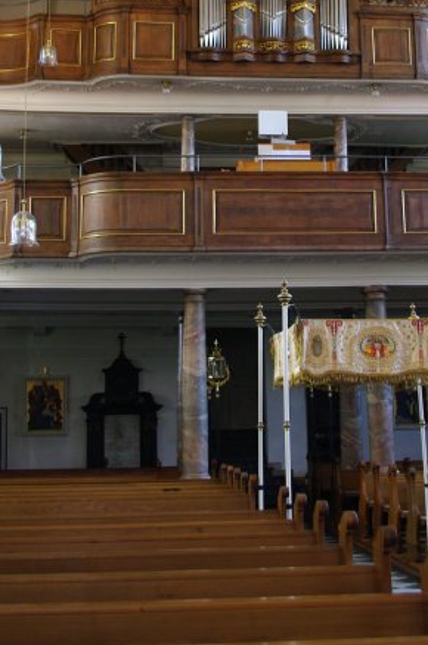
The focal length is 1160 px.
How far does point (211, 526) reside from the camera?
24.6 feet

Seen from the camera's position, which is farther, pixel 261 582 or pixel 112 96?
pixel 112 96

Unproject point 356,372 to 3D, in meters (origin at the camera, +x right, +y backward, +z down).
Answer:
(1.36, -11.13, 0.47)

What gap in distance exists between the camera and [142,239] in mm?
15649

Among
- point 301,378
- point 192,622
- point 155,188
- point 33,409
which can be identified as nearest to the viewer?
point 192,622

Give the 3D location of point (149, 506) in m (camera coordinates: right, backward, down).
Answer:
(-0.54, -10.24, 1.56)

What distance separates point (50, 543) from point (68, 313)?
14023mm

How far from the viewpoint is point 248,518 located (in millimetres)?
7959

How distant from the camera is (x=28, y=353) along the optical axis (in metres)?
21.5

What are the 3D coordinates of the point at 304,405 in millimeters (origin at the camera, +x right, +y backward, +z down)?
(1686, -21769, 1506)

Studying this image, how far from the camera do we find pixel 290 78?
1691 cm

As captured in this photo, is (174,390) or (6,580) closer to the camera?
(6,580)

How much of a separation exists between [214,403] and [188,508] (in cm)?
1198

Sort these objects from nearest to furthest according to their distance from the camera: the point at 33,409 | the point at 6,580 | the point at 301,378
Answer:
the point at 6,580, the point at 301,378, the point at 33,409

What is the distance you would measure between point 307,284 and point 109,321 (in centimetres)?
588

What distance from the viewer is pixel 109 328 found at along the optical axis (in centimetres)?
2151

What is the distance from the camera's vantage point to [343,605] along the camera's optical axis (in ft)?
14.1

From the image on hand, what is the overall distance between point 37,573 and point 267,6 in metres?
12.5

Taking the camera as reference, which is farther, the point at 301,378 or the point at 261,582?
the point at 301,378

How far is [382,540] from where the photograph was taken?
5012 millimetres

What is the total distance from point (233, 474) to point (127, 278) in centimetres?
421

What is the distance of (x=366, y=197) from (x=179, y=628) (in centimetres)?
1211

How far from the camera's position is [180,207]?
51.8 feet
